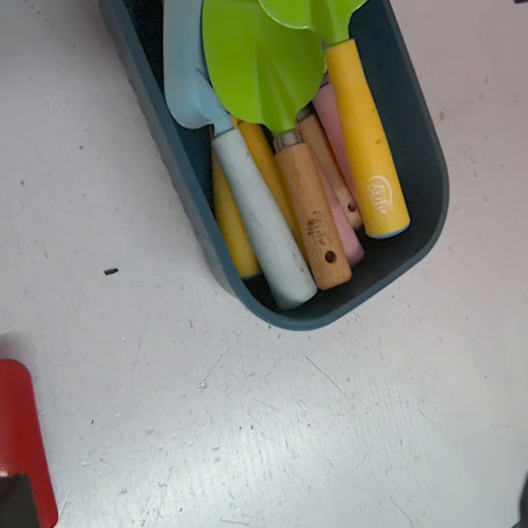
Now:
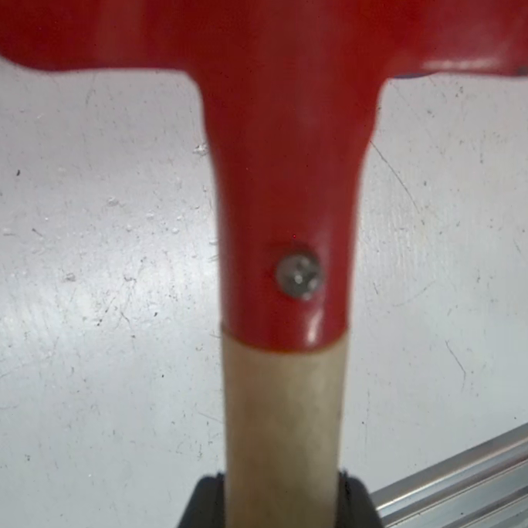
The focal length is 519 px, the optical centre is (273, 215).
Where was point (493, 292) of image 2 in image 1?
[415, 451]
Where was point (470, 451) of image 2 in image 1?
out of view
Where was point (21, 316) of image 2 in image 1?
[91, 527]
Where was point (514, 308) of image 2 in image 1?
[433, 461]
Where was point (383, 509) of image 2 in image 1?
out of view
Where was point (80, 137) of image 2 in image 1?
[129, 391]
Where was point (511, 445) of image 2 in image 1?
out of view
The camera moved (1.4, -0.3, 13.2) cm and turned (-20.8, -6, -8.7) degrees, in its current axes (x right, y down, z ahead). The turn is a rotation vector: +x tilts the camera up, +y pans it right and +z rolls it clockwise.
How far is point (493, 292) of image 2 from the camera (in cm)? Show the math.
In image 1: (415, 451)
Lens distortion: small, but non-square pixels can throw off triangulation
Depth by eye ≈ 27.9 cm
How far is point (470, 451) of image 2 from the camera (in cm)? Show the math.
In image 1: out of view, so can't triangulate
Depth by eye ≈ 31.4 cm
